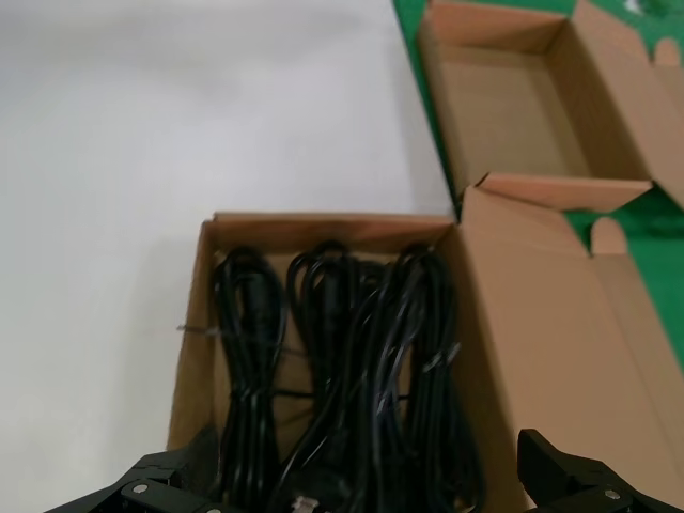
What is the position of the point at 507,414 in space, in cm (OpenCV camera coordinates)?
(10.6, 10.1, 27.0)

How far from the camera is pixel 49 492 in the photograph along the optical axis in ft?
0.78

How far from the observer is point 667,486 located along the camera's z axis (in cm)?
31.7

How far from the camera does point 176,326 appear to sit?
29.5 cm

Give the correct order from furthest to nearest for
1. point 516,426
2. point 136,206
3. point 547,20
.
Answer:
point 547,20 > point 136,206 > point 516,426

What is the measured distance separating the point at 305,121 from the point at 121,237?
0.20m

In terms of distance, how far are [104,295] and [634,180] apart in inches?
18.99

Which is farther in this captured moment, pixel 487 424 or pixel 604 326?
pixel 604 326

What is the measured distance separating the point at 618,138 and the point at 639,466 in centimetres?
31.0

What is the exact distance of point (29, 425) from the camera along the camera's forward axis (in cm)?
25.0

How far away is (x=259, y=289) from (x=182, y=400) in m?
0.09

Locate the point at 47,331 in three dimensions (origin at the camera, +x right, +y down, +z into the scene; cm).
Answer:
(-19.7, 4.8, 27.5)

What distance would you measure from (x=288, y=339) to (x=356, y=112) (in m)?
0.24

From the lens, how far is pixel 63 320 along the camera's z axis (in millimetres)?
280

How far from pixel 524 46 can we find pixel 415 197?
11.48 inches

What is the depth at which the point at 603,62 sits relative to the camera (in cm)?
46.9

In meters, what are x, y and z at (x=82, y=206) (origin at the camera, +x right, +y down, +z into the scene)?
(-0.200, -0.040, 0.318)

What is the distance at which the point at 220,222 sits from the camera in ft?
0.93

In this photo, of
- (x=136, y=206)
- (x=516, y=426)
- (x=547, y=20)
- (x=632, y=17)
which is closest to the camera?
(x=516, y=426)

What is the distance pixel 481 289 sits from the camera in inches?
11.92

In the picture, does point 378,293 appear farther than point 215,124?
No

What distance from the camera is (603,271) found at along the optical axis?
399 millimetres

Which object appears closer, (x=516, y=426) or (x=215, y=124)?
(x=516, y=426)
